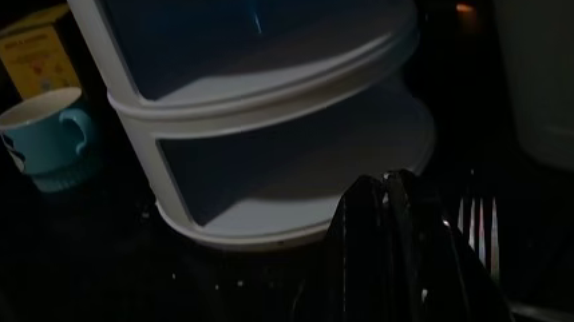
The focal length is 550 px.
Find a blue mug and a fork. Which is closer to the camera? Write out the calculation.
Blue mug: pixel (47, 138), depth ≈ 48.9 cm
Fork: pixel (481, 230), depth ≈ 30.5 cm
Comparison: 30.5 < 48.9
Answer: fork
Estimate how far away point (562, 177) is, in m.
0.355
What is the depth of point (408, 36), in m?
0.351
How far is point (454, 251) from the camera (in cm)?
7.9
